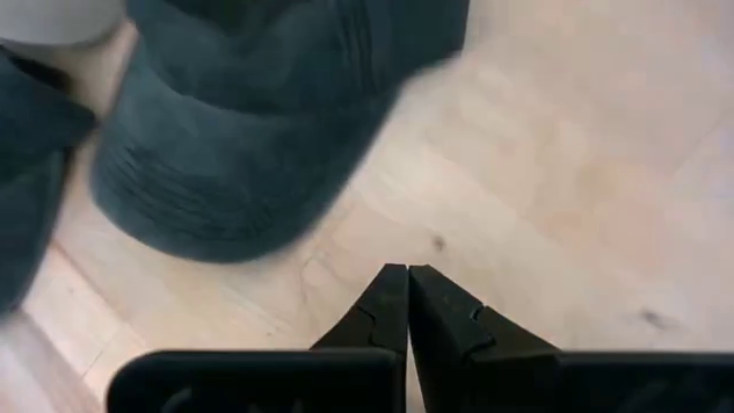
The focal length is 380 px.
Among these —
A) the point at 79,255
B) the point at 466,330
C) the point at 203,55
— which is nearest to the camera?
the point at 466,330

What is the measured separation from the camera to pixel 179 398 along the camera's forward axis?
1.43 inches

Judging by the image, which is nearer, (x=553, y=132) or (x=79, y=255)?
(x=553, y=132)

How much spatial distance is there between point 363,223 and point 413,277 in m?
0.103

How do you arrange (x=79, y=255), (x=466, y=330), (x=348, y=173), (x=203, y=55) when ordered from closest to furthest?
(x=466, y=330) → (x=203, y=55) → (x=348, y=173) → (x=79, y=255)

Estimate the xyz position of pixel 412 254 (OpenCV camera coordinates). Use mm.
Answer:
(23, 24, 188)

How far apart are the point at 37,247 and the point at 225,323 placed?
0.137 metres

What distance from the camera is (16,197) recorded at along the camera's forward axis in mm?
219

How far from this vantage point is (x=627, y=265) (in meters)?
0.166

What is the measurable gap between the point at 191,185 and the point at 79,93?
0.444 feet

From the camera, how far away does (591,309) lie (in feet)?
0.551

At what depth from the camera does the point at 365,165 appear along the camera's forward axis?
0.197 metres

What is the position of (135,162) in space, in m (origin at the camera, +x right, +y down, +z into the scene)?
(-0.114, -0.021, 0.185)

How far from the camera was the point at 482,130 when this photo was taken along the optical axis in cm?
18.5

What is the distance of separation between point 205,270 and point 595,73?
0.225 meters

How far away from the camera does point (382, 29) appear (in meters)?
0.160

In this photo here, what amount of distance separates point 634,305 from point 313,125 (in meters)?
0.167

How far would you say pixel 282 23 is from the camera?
15.9 centimetres

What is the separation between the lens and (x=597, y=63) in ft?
0.576

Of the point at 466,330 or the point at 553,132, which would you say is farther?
the point at 553,132

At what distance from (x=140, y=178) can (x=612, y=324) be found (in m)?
0.231

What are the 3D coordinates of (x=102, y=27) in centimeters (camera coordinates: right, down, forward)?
(-16.6, -11.3, 23.5)

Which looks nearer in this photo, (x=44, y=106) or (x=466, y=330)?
(x=466, y=330)
